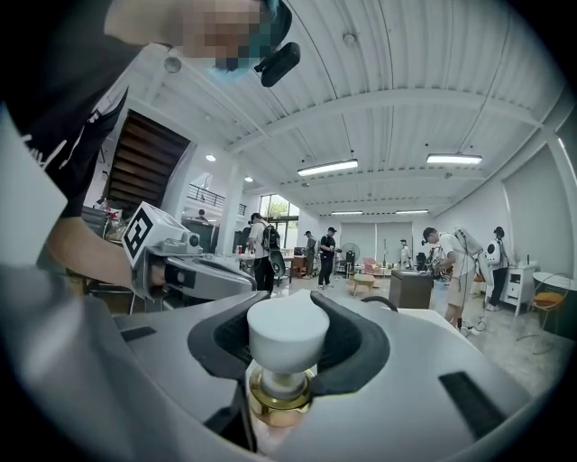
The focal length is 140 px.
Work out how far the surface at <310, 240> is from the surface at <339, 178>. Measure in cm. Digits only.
217.8

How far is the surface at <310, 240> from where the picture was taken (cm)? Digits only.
447.0

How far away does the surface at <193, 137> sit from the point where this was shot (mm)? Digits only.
1758

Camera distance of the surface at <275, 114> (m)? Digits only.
1.667

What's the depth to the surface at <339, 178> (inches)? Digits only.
124.2

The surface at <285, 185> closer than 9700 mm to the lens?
Yes

